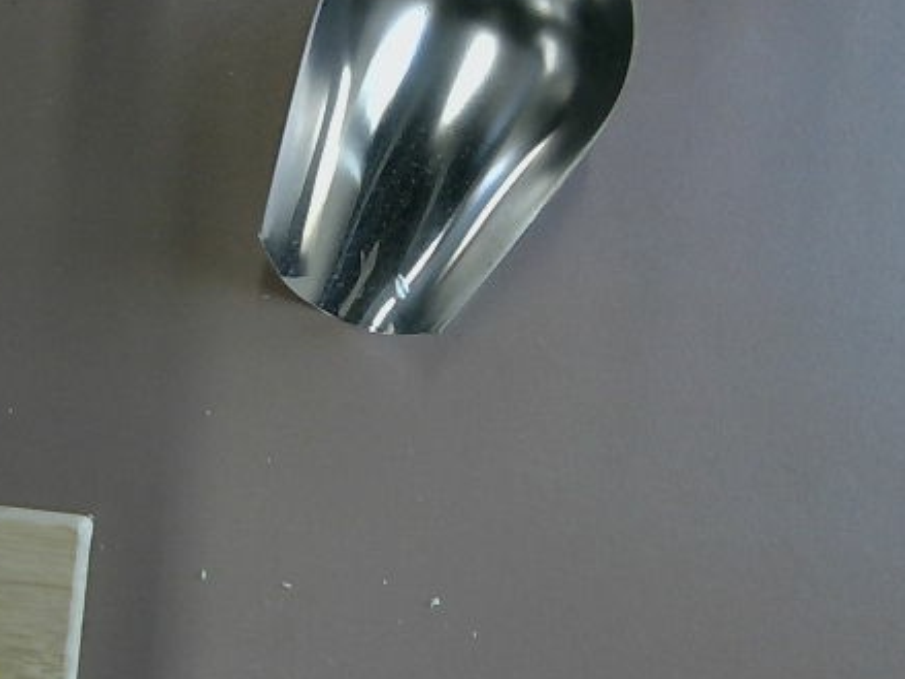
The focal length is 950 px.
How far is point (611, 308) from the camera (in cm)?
33.2
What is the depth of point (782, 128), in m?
0.33
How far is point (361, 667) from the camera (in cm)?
33.0
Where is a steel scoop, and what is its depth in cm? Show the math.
Pixel: (471, 36)
Opposite edges: (319, 11), (608, 107)
Span in pixels = √((608 - 319)² + (107 - 11)²) = 305 px
Real span ≈ 9.5 cm
Depth = focal length × real span / span in pixels = 950 × 9.5 / 305 = 29.6 cm
